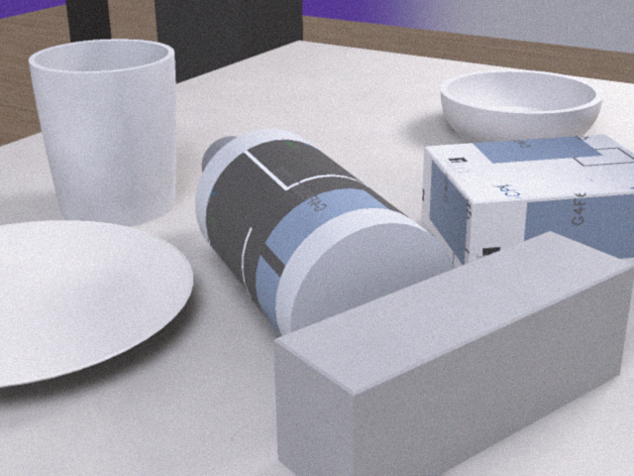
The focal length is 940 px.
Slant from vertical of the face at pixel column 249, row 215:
35°
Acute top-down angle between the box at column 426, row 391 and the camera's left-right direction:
38°
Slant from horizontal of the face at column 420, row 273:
90°
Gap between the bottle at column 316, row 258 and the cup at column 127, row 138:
27 millimetres
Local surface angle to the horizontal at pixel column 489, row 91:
71°
